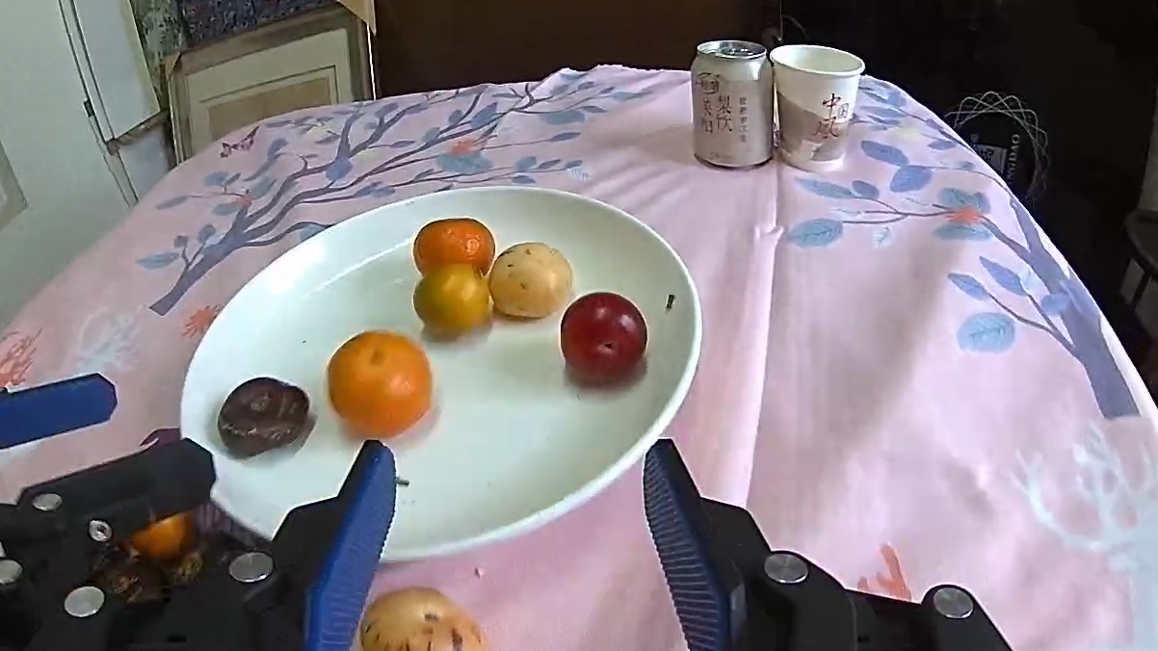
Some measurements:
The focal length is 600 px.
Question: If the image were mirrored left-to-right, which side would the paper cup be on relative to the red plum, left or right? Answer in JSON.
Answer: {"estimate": "left"}

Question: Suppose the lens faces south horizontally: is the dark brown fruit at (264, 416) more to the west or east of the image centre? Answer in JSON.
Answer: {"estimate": "east"}

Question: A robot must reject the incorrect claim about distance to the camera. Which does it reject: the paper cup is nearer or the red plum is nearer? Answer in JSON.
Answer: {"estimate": "the paper cup is nearer"}

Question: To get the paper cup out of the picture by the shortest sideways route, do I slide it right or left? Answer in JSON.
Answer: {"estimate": "right"}

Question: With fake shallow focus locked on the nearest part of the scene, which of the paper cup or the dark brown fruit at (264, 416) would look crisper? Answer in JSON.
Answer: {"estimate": "the dark brown fruit"}

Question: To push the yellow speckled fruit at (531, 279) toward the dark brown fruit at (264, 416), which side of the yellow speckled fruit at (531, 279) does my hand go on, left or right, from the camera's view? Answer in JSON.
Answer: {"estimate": "right"}

